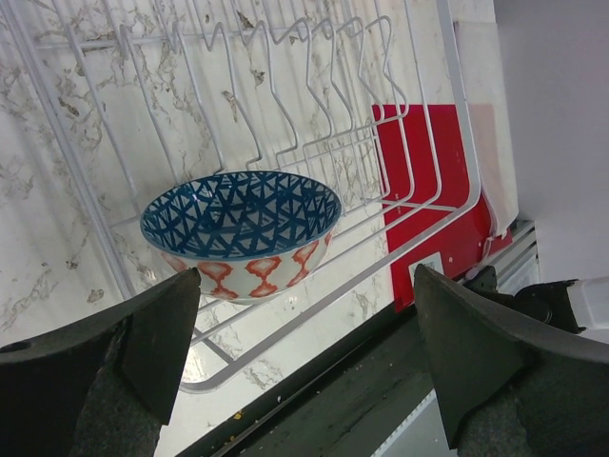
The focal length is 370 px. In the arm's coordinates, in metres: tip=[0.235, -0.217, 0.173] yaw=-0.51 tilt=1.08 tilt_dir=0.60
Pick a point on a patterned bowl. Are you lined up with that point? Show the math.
Patterned bowl: pixel (254, 228)
Going straight down, the gripper lands at: (254, 271)
Gap right in the picture ≈ 0.050 m
Gap up in the picture ≈ 0.025 m
Picture right, in the arm's axes = (cos(yaw), sin(yaw)) = (cos(-0.51), sin(-0.51)) = (0.873, -0.488)
Picture up, in the arm's axes = (-sin(yaw), cos(yaw)) = (0.488, 0.873)
Move = gap right * picture right + gap up * picture up = 0.050 * (0.873, -0.488) + 0.025 * (0.488, 0.873) = (0.056, -0.003) m
Goal = tip + move = (0.235, -0.217) + (0.056, -0.003) = (0.291, -0.220) m
Length of the move = sqrt(0.056^2 + (-0.003)^2) = 0.056 m
Lined up (within 0.02 m)? 0.056 >= 0.02, so no
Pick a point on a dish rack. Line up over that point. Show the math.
Dish rack: pixel (318, 57)
Going straight down, the gripper lands at: (254, 271)
Gap right in the picture ≈ 0.142 m
Gap up in the picture ≈ 0.197 m
Picture right, in the arm's axes = (cos(yaw), sin(yaw)) = (cos(-0.51), sin(-0.51)) = (0.873, -0.488)
Picture up, in the arm's axes = (-sin(yaw), cos(yaw)) = (0.488, 0.873)
Move = gap right * picture right + gap up * picture up = 0.142 * (0.873, -0.488) + 0.197 * (0.488, 0.873) = (0.220, 0.103) m
Goal = tip + move = (0.235, -0.217) + (0.220, 0.103) = (0.455, -0.114) m
Length of the move = sqrt(0.220^2 + 0.103^2) = 0.243 m
Lined up already (within 0.02 m)? 0.243 >= 0.02, so no
